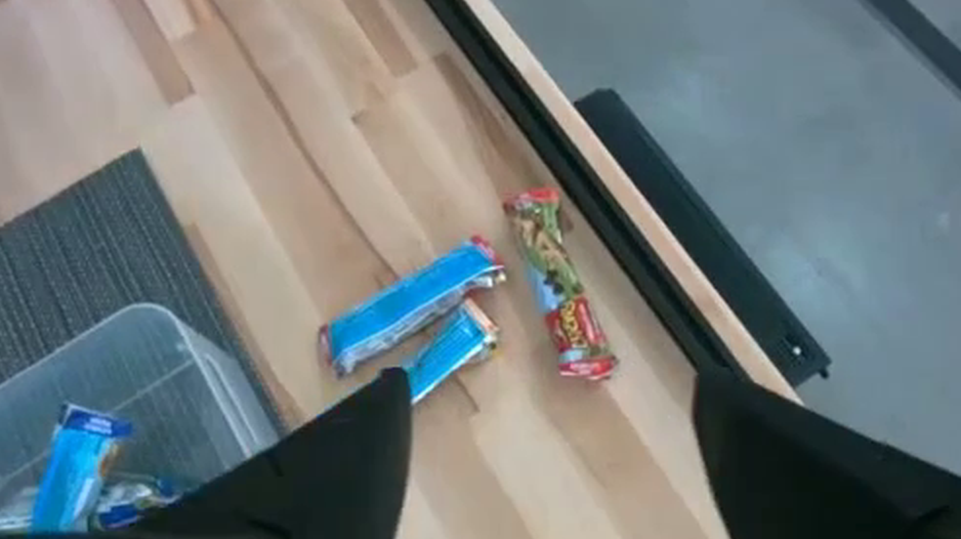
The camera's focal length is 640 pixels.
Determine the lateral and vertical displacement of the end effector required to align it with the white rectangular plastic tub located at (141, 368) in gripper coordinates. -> Left by 23.8 cm, down by 12.6 cm.
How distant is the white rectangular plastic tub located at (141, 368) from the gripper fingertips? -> 37.1 cm.
